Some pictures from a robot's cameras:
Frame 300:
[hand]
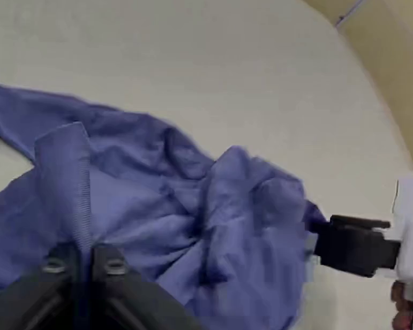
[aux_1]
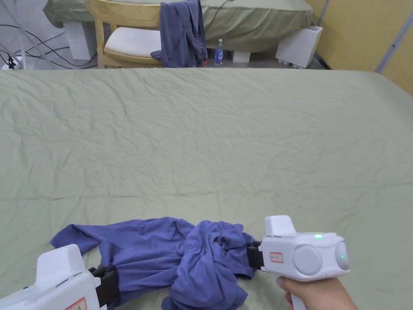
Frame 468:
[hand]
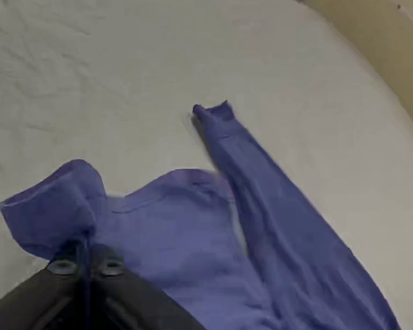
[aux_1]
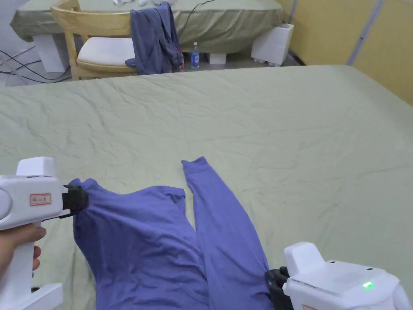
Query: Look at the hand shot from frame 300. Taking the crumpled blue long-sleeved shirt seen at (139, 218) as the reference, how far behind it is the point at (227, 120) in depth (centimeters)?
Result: 15.4 centimetres
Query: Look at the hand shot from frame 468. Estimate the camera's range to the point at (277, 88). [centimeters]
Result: 59.2 centimetres
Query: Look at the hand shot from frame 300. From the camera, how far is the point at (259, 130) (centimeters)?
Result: 44.6 centimetres
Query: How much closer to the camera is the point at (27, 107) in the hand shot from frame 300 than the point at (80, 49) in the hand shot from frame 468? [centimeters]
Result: 15.7 centimetres
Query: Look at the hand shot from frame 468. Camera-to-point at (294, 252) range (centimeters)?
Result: 34.7 centimetres
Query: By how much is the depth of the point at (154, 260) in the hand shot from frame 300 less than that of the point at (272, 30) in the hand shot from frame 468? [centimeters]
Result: 54.4 centimetres
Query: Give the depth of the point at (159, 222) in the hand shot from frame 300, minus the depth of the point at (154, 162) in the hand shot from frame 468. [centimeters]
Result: -8.8 centimetres
